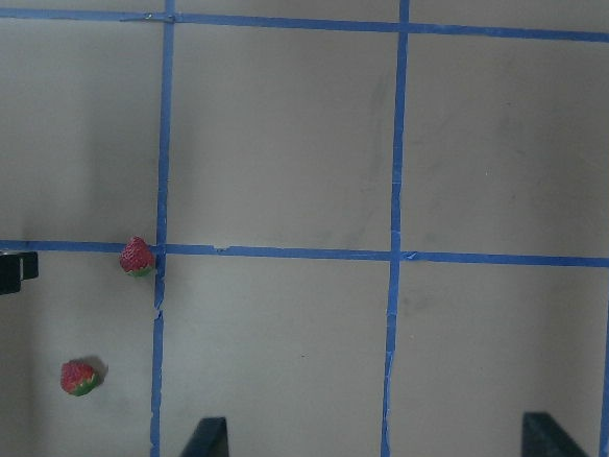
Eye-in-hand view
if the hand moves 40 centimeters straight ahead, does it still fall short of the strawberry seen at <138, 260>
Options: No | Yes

No

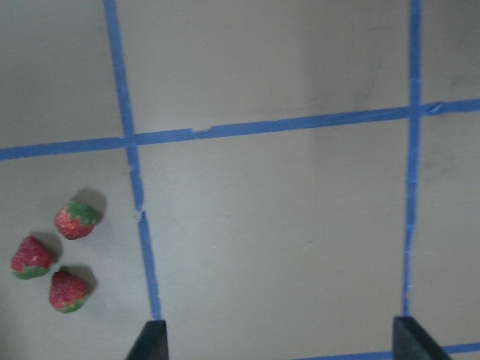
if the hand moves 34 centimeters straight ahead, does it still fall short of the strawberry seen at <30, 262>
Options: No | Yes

No

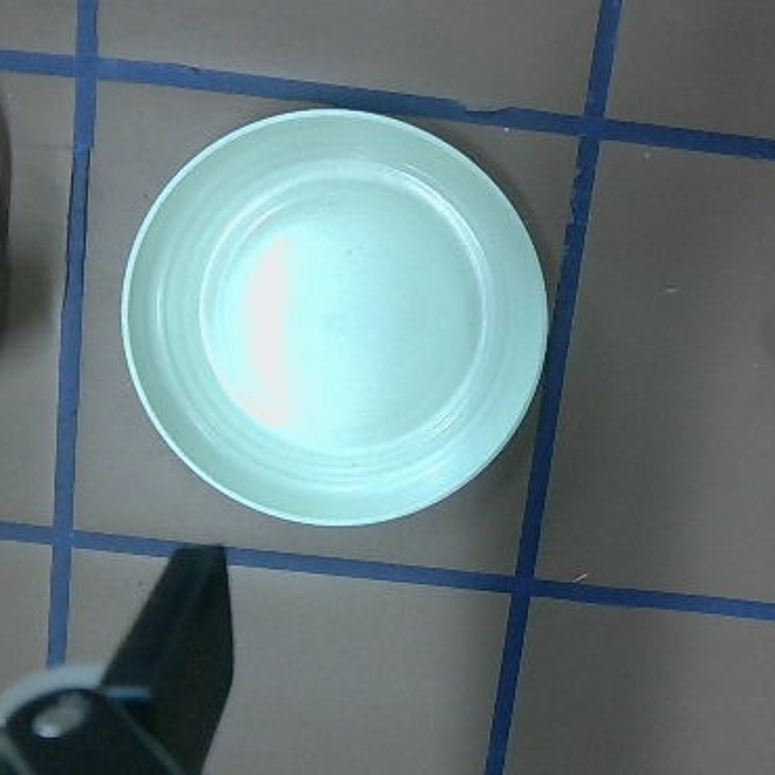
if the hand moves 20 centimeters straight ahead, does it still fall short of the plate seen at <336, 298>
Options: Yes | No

Yes

